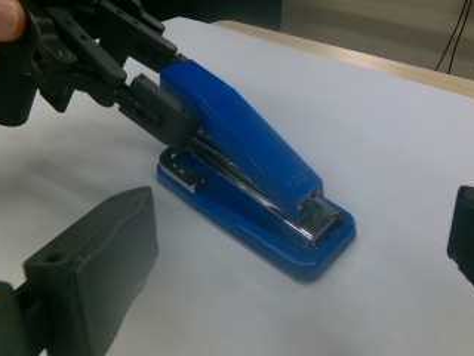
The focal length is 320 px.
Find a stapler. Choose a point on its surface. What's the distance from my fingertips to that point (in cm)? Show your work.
Where the fingertips would meet: at (298, 202), depth ≈ 11.2 cm
Stapler: at (231, 168), depth ≈ 18.7 cm
Forward = object depth - fingertip depth = 18.7 - 11.2 = 7.5 cm
Right of the fingertips ≈ -3.3 cm
Down from the fingertips ≈ -1.4 cm
Total distance = √(forward² + right² + down²) = √(7.5² + (-3.3)² + (-1.4)²) = 8.3 cm
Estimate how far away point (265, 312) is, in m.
0.147
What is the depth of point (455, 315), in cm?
14.5
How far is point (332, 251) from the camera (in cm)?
16.2
